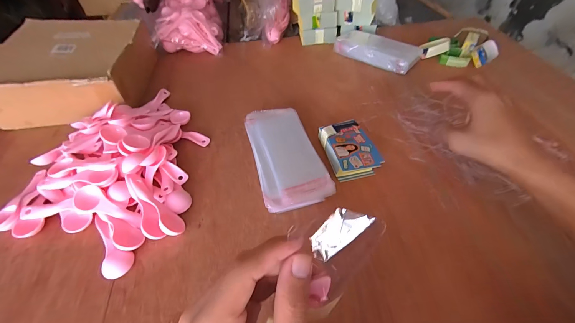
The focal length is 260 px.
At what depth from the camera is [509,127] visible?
0.274 metres

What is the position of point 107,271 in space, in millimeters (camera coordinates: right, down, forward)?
(-220, 135, 316)

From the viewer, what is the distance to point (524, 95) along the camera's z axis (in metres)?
0.540

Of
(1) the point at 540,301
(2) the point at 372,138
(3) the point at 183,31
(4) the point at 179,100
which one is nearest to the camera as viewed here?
(1) the point at 540,301

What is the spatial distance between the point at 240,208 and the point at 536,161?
35.0 cm

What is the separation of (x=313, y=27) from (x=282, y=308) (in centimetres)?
70.9

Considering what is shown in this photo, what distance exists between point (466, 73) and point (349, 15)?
0.325 meters

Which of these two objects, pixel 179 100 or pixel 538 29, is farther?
pixel 538 29

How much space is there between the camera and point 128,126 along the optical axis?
429 millimetres

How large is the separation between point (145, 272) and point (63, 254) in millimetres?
125

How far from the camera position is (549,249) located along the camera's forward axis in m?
0.322

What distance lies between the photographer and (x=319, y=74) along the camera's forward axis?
1.958 ft

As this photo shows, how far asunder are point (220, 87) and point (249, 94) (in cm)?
7.7

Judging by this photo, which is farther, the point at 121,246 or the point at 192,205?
the point at 192,205

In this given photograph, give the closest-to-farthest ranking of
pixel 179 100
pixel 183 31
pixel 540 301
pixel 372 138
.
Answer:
pixel 540 301
pixel 372 138
pixel 179 100
pixel 183 31

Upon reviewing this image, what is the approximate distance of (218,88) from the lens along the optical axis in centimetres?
59.1

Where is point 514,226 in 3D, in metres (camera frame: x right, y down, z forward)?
(0.299, 0.086, 0.339)

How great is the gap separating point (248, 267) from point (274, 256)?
0.052 feet

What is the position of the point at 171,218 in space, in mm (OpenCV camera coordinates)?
(-157, 77, 348)

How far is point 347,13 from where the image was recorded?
0.688 metres

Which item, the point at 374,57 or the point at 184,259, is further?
the point at 374,57

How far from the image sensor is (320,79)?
584 mm

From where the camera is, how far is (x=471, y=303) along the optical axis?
0.939 feet
